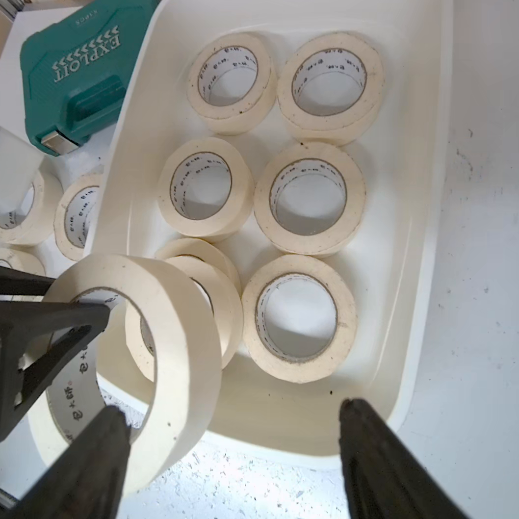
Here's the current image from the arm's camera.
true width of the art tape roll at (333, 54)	11.1 cm
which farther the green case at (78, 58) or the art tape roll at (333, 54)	the green case
